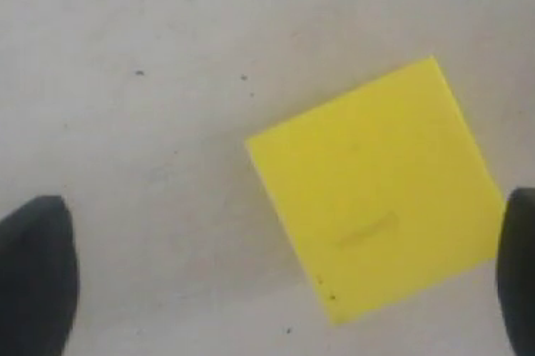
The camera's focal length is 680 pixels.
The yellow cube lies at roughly 7.7 in from the camera.
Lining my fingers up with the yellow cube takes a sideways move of 1.2 in to the right.
